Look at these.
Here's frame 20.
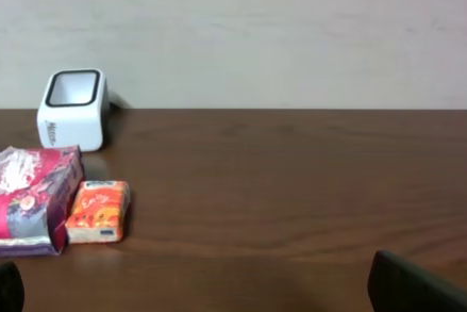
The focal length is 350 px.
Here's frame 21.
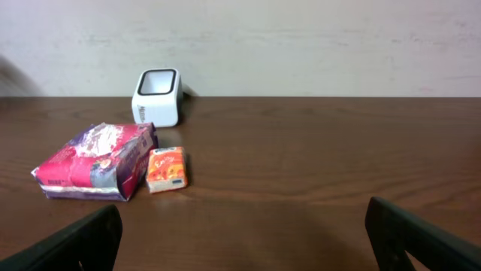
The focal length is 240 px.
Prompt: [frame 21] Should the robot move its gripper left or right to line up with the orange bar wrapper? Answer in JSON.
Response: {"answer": "left"}

